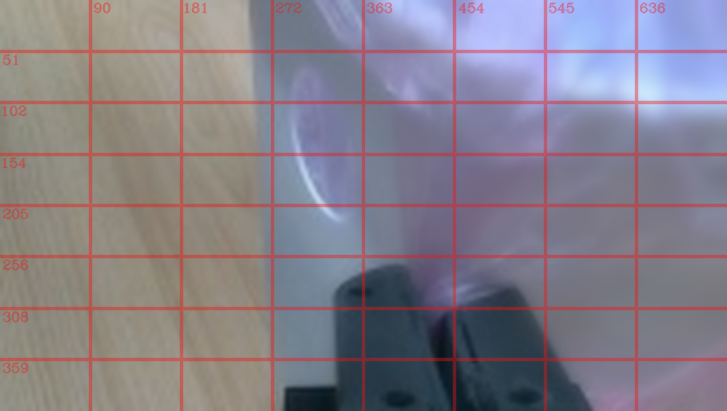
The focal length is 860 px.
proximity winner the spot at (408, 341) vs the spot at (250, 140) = the spot at (408, 341)
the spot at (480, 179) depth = 9.7 cm
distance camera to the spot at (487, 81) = 9.3 cm
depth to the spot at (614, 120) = 9.2 cm
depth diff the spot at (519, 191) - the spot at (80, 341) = -17.2 cm
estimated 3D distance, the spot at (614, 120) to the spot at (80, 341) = 21.8 cm
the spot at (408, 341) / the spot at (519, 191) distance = 2.3 cm
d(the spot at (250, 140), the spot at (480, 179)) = 27.5 cm
